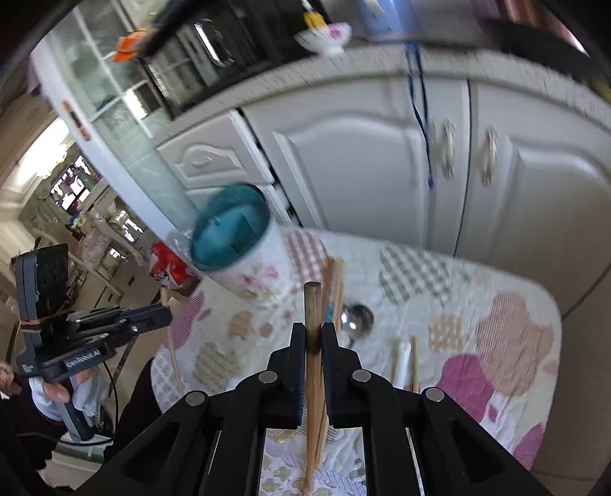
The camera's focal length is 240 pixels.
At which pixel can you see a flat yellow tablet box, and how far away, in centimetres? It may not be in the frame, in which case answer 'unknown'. unknown
Locate a thicker wooden chopstick and estimate the distance from the camera (centimetres). It may not be in the frame, in which case answer 'unknown'. (313, 366), 12 centimetres
Estimate the camera's range to the surface at (464, 385). Use centimetres. Roughly is fine. Reply in plain English. As far as I can tell, the surface at (464, 385) is 19 centimetres from the camera.
How much further away from here is the surface at (136, 237) than the surface at (359, 109) (centimetres)? Roughly is fine. Reply in plain English. The distance from the camera to the surface at (136, 237) exceeds that to the surface at (359, 109) by 162 centimetres.
